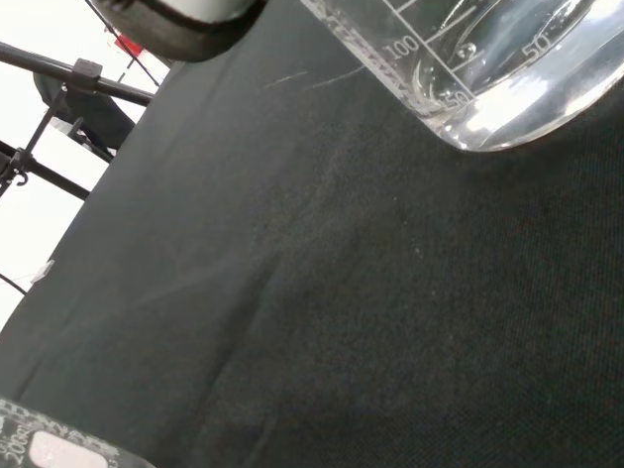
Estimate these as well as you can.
Who is nearer to the camera, the point at (x=443, y=93) or the point at (x=333, y=260)?
a. the point at (x=443, y=93)
b. the point at (x=333, y=260)
Answer: a. the point at (x=443, y=93)
From where this photo was taken, how far away is the point at (x=450, y=278)?
a. 4 cm
b. 24 cm
c. 8 cm
d. 13 cm
Answer: d. 13 cm
how far away is the point at (x=221, y=61) from the camera in this shot
a. 52 cm
b. 94 cm
c. 29 cm
Answer: a. 52 cm
depth of the point at (x=93, y=116)
a. 140 cm
b. 291 cm
Answer: b. 291 cm
